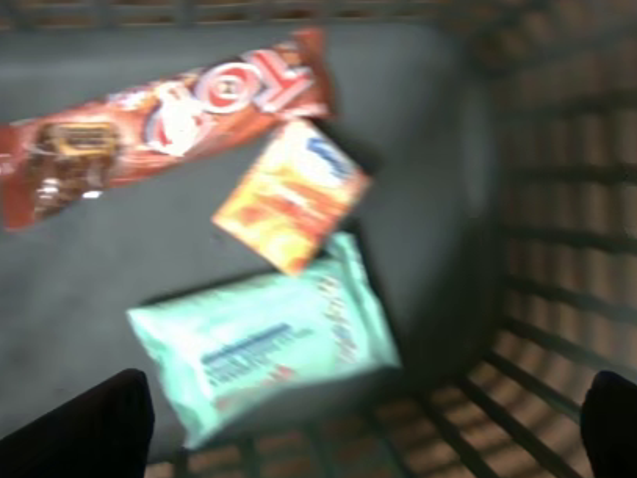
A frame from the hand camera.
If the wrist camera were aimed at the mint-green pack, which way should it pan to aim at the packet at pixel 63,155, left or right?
left

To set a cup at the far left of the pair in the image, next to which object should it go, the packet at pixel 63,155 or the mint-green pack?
the packet

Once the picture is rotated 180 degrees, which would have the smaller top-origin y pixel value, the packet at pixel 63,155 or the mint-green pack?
the mint-green pack

